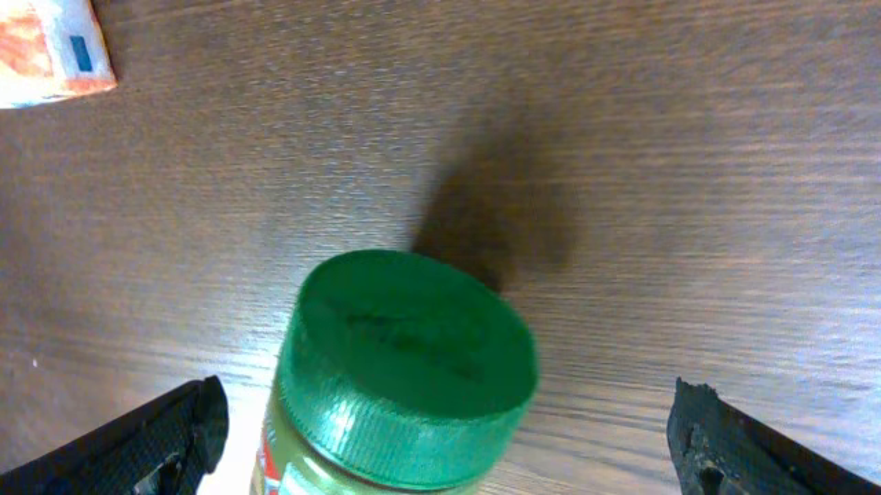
Q1. Tell me how to nudge the arm so it's aiming right at the green lid at (x=408, y=370).
A1. left: 0.006 m / up: 0.006 m

Q2. camera to the green lid at (x=408, y=370) distance pls
A2. 0.097 m

